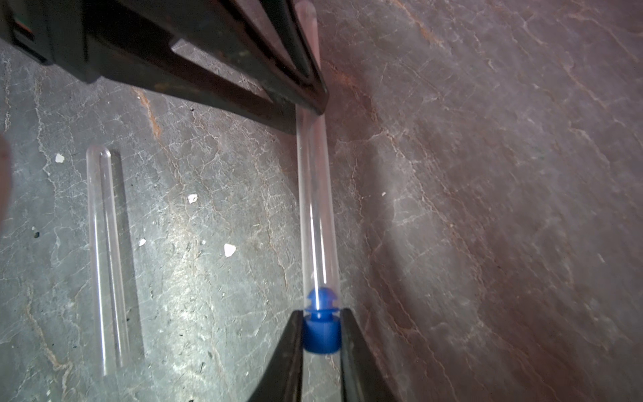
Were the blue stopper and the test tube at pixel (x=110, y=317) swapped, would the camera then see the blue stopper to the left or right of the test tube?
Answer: left
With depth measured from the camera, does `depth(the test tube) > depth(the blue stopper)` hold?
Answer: yes
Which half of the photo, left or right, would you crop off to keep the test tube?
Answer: right
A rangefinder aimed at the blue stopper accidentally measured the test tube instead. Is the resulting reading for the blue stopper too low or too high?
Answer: too high
